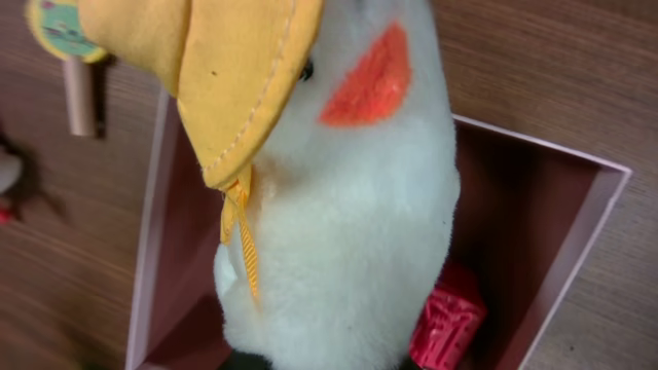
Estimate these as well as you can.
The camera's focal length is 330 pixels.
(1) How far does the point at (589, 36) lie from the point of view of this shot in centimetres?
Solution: 19.5 centimetres.
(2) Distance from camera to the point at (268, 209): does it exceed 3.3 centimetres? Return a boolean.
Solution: True
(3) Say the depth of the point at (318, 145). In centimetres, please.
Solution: Depth: 6.5 centimetres.
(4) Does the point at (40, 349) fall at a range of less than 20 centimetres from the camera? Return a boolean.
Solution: False
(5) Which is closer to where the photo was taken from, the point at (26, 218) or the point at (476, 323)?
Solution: The point at (476, 323) is the nearer one.
